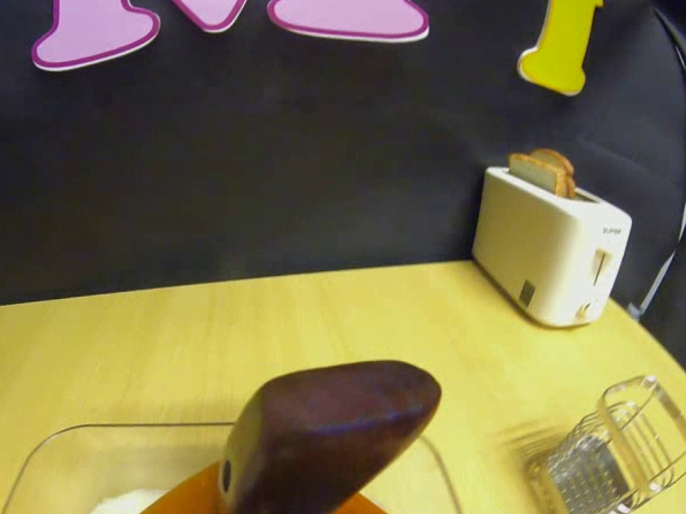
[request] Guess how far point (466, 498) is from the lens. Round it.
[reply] 21 cm
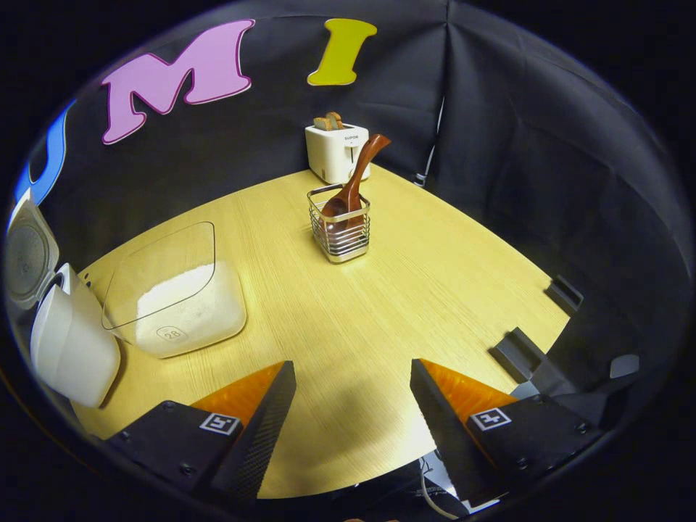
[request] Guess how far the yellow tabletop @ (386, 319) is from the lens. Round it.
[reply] 30 cm
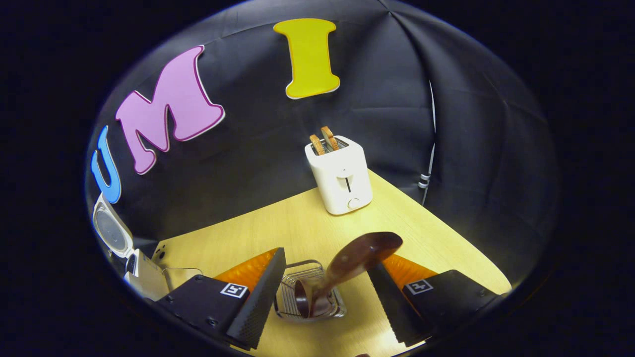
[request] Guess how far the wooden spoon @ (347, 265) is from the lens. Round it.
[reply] 8 cm
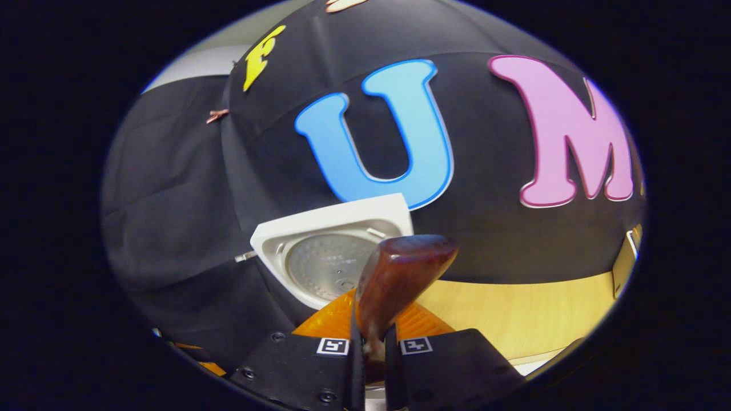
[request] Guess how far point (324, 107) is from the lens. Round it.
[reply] 29 cm
